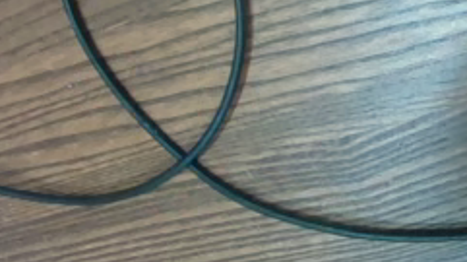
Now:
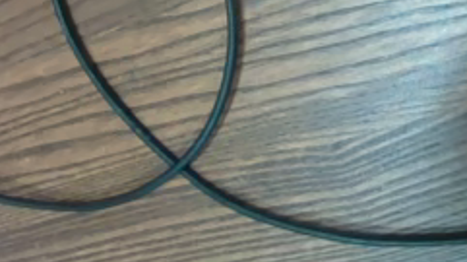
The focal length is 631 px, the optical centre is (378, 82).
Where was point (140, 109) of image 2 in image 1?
[148, 103]
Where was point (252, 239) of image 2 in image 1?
[260, 234]
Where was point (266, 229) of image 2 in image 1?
[273, 224]
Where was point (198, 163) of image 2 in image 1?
[206, 158]
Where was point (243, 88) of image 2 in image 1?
[251, 82]
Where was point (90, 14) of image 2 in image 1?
[98, 8]
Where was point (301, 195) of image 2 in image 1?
[308, 189]
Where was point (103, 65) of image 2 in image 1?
[111, 59]
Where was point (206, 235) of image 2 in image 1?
[213, 230]
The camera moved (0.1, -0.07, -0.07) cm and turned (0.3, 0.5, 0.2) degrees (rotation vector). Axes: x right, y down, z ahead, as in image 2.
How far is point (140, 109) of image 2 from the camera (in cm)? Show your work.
In image 1: (148, 103)
Lens distortion: small
With the camera's turn undone = (148, 103) rotated by (-0.3, -0.5, -0.2) degrees = (142, 107)
Disparity in x = 142 - 140 = 2 px, too small to triangulate
Estimated depth: about 27.7 cm
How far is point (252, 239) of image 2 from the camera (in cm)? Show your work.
In image 1: (260, 234)
Lens distortion: small
With the camera's turn undone = (260, 234) rotated by (-0.3, -0.5, -0.2) degrees = (255, 238)
Disparity in x = 255 - 252 = 3 px, too small to triangulate
Estimated depth: about 27.4 cm
